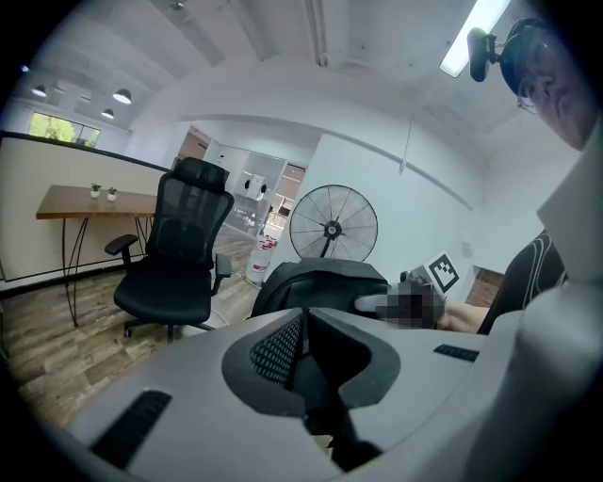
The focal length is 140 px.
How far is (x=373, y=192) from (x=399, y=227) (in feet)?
1.57

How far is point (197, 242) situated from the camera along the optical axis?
0.82 m

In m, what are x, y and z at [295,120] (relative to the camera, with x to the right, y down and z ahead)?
(-0.084, -1.473, 1.454)

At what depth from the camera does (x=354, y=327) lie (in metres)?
0.07

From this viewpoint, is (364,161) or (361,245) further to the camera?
(364,161)

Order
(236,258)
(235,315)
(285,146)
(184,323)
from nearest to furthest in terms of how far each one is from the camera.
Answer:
(184,323)
(235,315)
(236,258)
(285,146)

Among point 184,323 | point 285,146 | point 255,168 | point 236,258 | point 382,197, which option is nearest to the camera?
point 184,323

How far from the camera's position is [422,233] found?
1.31 m

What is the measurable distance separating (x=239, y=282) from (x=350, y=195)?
157.8 centimetres

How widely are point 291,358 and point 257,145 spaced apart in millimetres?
4449

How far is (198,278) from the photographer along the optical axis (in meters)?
0.76

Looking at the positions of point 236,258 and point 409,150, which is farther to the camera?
point 236,258

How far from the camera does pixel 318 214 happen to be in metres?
1.25

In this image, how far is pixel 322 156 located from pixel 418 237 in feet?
4.69

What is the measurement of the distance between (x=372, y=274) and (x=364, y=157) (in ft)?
5.38

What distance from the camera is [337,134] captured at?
1398mm

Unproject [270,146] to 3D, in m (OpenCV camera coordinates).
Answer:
(-0.827, -2.482, 3.322)

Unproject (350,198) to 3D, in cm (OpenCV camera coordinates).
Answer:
(41.7, -35.9, 115.6)

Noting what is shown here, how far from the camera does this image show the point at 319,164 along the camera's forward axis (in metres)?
1.52

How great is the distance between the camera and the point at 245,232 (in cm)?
387.9

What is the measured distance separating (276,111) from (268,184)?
2.27 m

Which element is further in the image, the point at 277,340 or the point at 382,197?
the point at 382,197

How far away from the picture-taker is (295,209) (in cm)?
125.9
